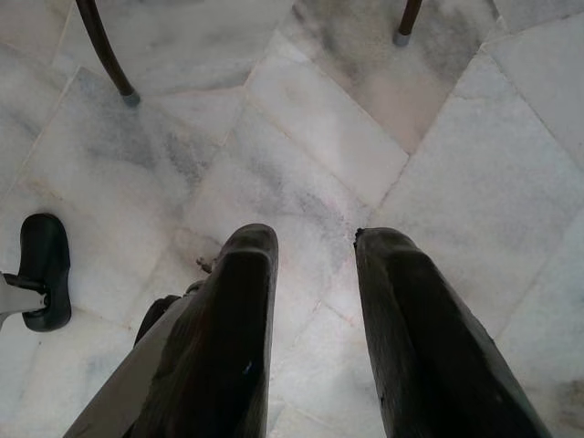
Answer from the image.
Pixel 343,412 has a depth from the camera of 26.7 inches.
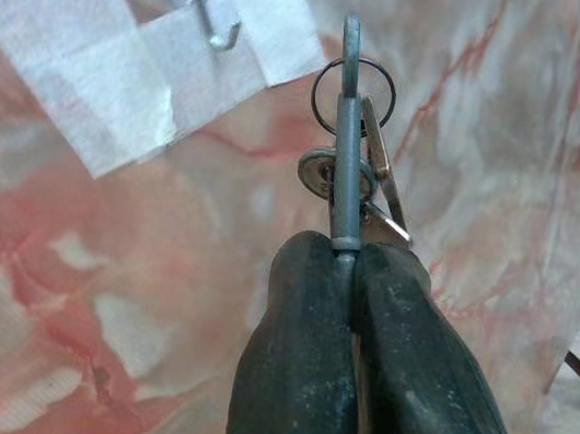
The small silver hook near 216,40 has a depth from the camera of 5.9 inches.
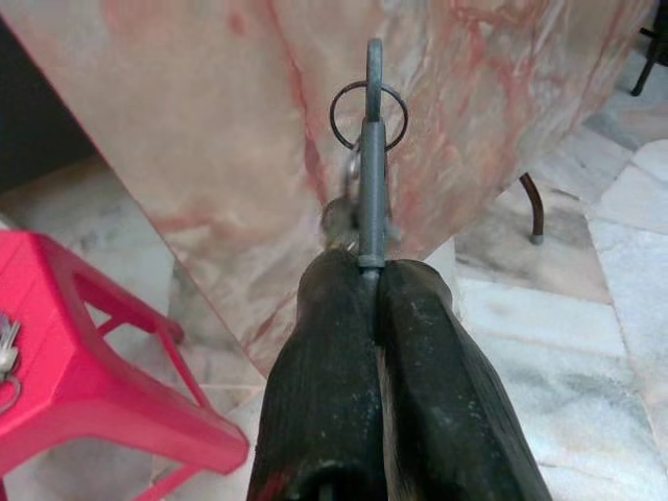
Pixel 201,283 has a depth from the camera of 14.2 inches.
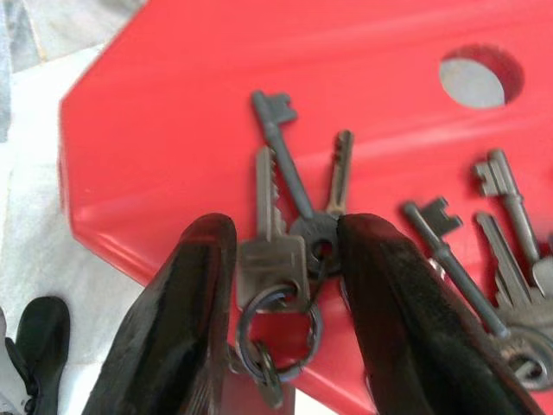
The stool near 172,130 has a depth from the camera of 5.1 inches.
